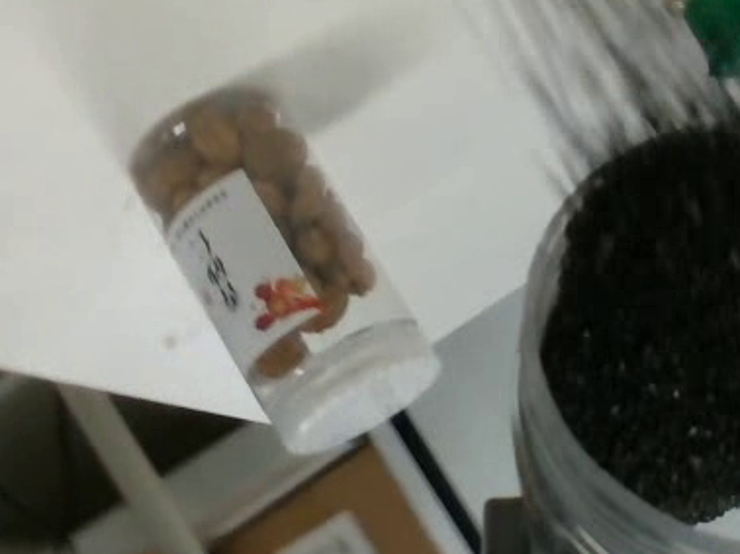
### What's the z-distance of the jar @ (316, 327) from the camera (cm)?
40.3 centimeters

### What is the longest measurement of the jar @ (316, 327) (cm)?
13.1 centimeters

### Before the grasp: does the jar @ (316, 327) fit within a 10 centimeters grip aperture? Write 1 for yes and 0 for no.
1

